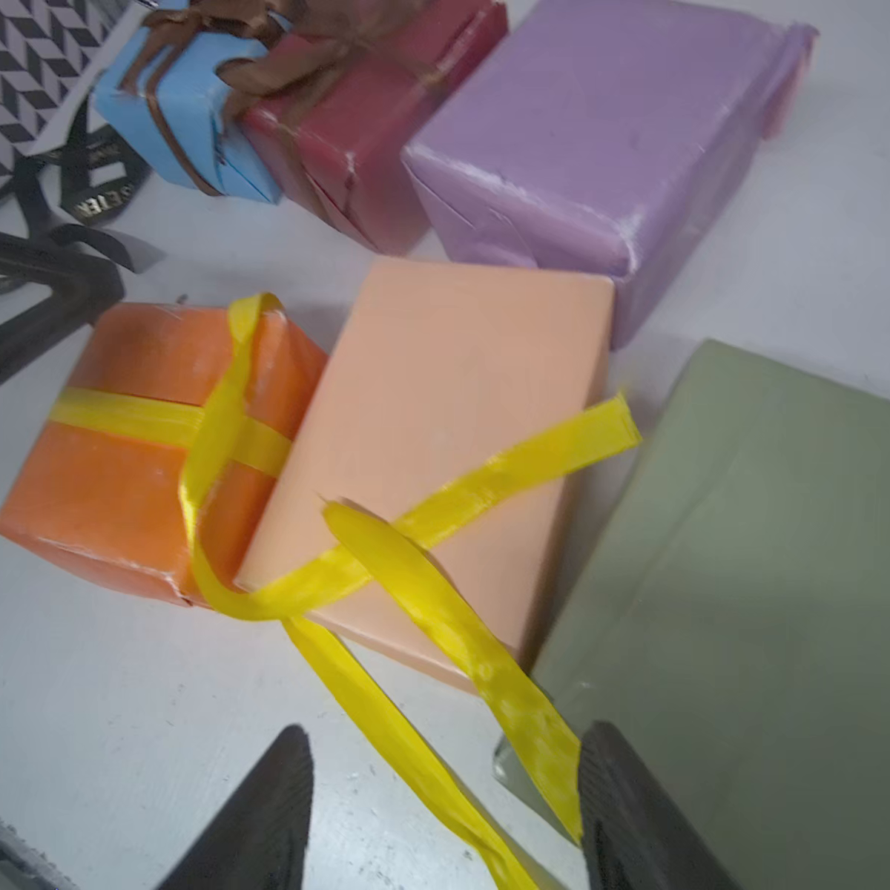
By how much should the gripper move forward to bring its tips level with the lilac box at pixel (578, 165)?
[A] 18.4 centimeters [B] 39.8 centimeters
A
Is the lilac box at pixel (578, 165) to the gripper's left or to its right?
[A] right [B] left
A
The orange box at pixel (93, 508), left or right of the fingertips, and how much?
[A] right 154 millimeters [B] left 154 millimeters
B
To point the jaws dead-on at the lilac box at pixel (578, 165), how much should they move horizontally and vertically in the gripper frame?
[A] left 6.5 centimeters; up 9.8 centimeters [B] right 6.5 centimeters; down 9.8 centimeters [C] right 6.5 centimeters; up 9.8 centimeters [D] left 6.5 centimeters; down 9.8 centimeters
C
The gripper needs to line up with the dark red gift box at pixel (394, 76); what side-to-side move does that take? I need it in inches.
Left 0.7 inches.
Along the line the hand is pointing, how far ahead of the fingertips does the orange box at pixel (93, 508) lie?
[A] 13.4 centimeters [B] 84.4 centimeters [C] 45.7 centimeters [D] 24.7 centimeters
A
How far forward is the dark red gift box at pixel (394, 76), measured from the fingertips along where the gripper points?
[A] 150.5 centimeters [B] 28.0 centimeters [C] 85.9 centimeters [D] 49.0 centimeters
B
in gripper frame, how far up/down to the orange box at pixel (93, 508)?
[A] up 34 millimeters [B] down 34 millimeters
B
